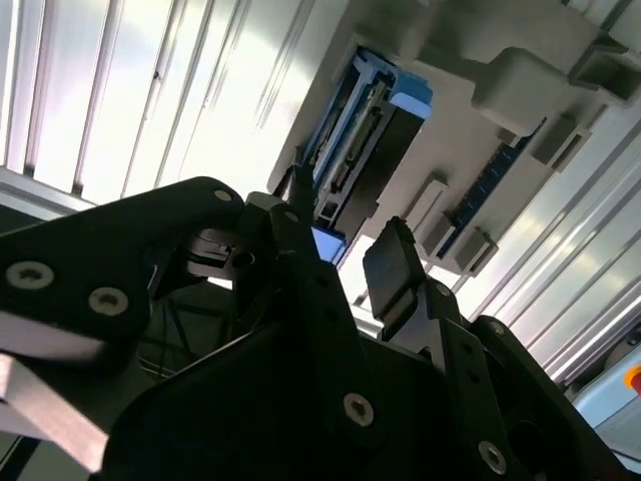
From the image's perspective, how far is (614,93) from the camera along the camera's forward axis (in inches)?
10.66

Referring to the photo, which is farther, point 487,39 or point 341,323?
point 487,39

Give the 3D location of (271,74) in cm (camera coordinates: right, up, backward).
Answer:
(-3.5, 12.4, -29.9)

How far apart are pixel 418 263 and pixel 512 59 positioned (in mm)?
98

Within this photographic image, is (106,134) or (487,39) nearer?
(487,39)

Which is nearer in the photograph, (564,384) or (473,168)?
(473,168)

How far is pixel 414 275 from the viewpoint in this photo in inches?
4.89

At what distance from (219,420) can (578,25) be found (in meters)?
0.34

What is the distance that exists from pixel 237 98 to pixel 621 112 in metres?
0.30

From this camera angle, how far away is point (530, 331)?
0.43 metres

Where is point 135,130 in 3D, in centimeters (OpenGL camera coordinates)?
(-14.8, 8.7, -31.9)

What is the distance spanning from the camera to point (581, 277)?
15.45 inches

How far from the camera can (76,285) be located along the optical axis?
64 mm

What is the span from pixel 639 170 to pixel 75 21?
46.4cm

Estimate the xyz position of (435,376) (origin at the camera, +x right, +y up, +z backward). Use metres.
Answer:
(0.025, -0.030, -0.086)

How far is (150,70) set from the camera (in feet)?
0.98

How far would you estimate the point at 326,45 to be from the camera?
0.29 meters

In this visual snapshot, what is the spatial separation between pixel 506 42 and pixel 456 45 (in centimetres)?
3.6

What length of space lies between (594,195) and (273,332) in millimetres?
374

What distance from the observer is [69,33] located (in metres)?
0.28

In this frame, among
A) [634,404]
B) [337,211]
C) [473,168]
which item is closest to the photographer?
[337,211]

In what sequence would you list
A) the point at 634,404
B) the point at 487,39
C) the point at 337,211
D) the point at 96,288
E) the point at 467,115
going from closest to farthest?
the point at 96,288, the point at 337,211, the point at 487,39, the point at 467,115, the point at 634,404

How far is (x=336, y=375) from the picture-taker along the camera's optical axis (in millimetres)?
67
